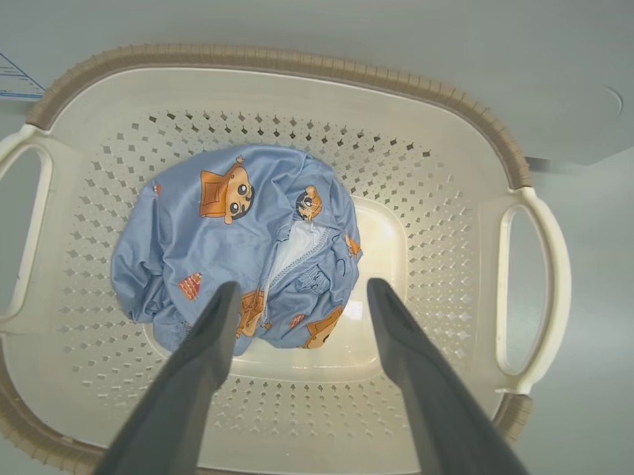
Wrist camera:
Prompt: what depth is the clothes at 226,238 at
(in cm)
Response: 25.4

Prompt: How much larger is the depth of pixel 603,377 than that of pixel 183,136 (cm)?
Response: 17.5

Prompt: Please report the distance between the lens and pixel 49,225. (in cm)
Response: 17.7

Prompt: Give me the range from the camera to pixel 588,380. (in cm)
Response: 40.5

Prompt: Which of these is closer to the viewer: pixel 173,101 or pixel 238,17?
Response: pixel 238,17

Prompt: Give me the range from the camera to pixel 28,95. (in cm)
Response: 24.1

